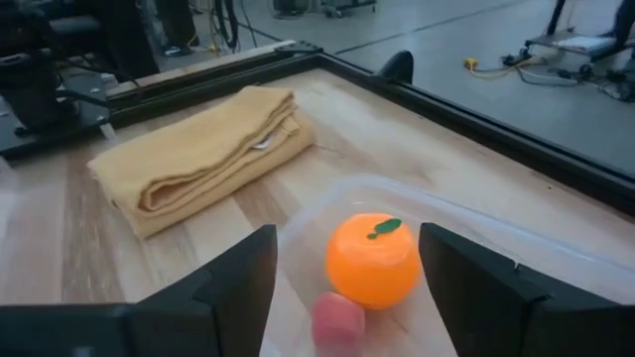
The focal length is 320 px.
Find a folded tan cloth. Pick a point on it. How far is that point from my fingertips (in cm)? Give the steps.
Where the fingertips would meet: pixel (349, 235), depth ≈ 10.9 cm
Folded tan cloth: pixel (203, 153), depth ≈ 28.2 cm
Forward = object depth - fingertip depth = 28.2 - 10.9 = 17.3 cm
Right of the fingertips ≈ -11.0 cm
Down from the fingertips ≈ -4.3 cm
Distance = sqrt(forward^2 + right^2 + down^2) = sqrt(17.3^2 + (-11.0)^2 + (-4.3)^2) = 20.9 cm
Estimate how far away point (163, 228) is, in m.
0.252
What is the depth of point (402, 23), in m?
3.772
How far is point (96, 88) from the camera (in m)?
0.445
